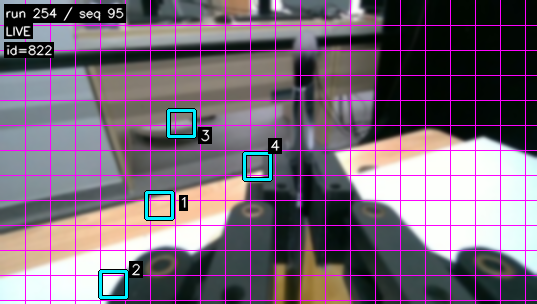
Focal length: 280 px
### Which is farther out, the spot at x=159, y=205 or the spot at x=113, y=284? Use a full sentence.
Between the spot at x=159, y=205 and the spot at x=113, y=284, the more distant from the lens is the spot at x=159, y=205.

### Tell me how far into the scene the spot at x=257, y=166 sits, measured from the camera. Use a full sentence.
Measured from the camera, the spot at x=257, y=166 is 1.59 metres away.

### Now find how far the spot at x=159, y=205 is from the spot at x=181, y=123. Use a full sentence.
distance from the spot at x=181, y=123 to the spot at x=159, y=205 is roughly 1.54 metres

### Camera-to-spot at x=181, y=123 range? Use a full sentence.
The spot at x=181, y=123 lies at roughly 1.83 metres from the camera.

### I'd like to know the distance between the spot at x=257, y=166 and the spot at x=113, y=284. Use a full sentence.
From the spot at x=257, y=166 to the spot at x=113, y=284 it is 1.33 metres.

